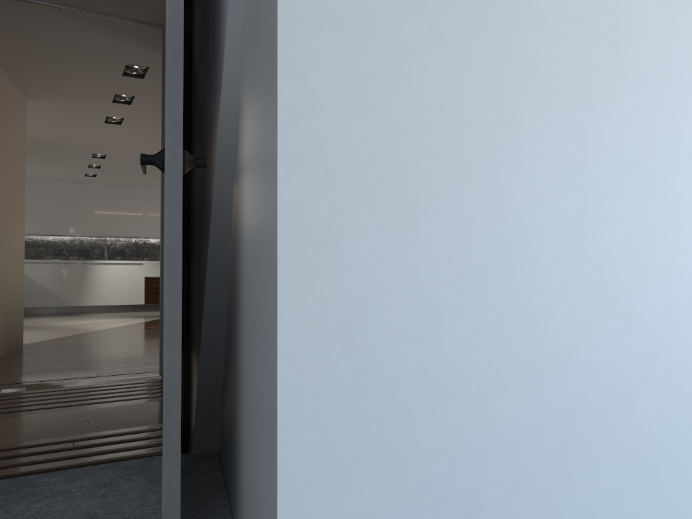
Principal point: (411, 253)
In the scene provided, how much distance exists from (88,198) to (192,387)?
10.8 meters

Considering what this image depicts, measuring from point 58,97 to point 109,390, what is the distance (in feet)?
12.8

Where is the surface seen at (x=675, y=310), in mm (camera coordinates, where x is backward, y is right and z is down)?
(-1227, 545, 118)

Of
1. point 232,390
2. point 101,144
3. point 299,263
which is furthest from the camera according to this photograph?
point 101,144

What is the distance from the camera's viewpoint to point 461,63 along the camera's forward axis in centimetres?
106

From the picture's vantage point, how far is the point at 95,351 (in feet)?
17.9

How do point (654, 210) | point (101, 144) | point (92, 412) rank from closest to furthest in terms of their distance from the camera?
1. point (654, 210)
2. point (92, 412)
3. point (101, 144)

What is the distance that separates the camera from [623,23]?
120cm

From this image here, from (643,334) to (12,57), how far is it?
5.60 m

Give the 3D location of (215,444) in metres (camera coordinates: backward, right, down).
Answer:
(-2.27, -0.75, 0.73)

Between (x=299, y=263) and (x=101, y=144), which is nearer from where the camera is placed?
(x=299, y=263)

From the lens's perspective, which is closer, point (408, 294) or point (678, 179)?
point (408, 294)

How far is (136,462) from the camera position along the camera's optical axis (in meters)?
2.16

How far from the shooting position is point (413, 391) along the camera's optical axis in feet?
3.27

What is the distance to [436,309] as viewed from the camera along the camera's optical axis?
1.02 m

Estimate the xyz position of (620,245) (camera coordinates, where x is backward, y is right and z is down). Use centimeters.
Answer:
(-118, 42, -2)

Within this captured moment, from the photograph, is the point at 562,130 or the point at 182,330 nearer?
the point at 562,130

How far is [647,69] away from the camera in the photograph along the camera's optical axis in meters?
1.22

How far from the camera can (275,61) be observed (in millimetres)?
952

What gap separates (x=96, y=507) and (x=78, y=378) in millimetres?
2615

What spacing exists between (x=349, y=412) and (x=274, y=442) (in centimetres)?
13

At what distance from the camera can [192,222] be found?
2.28 meters

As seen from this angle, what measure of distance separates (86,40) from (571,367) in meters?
4.81
